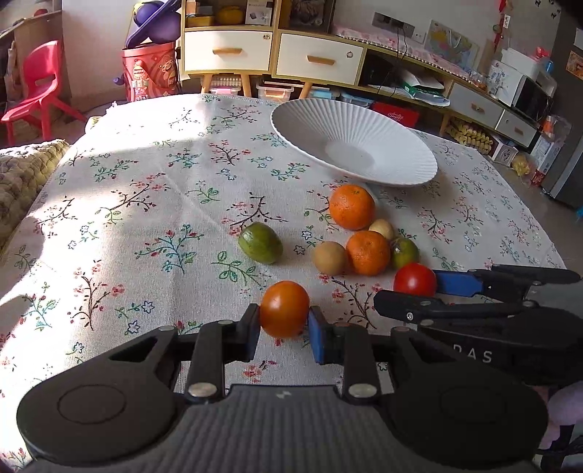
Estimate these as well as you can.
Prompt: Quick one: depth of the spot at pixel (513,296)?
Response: About 5.3in.

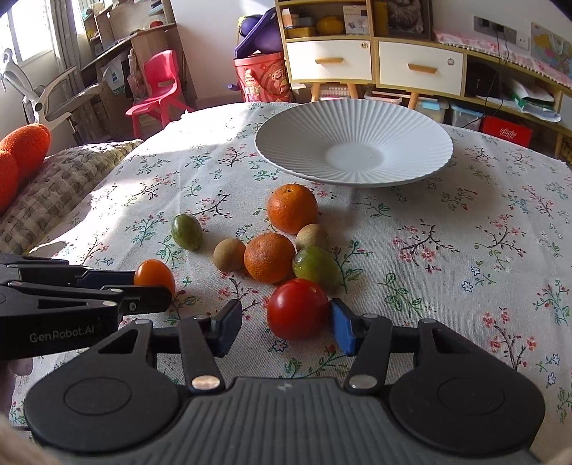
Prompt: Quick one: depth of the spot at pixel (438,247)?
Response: About 7.3in.

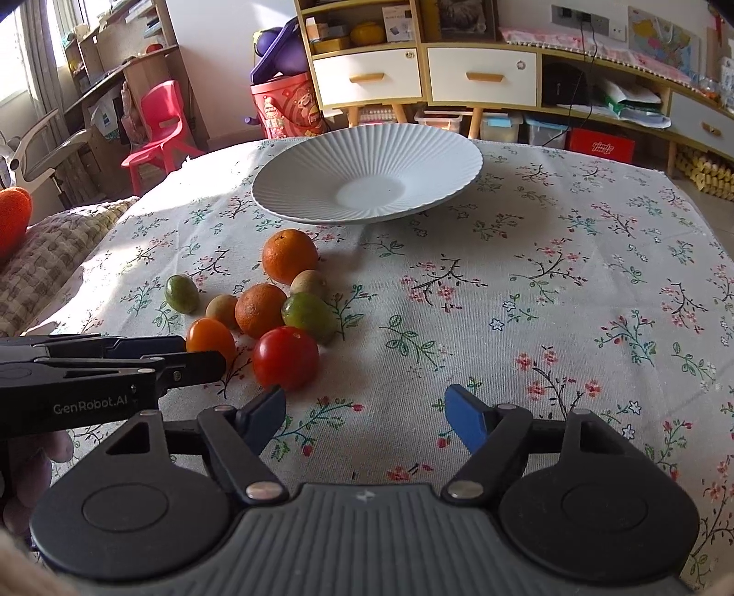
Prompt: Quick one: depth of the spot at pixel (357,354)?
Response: About 7.8in.

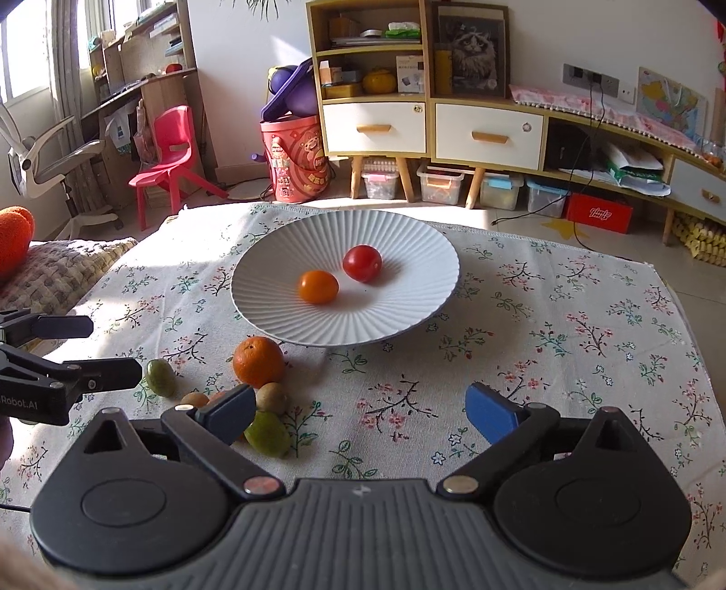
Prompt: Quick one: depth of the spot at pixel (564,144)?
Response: About 35.5in.

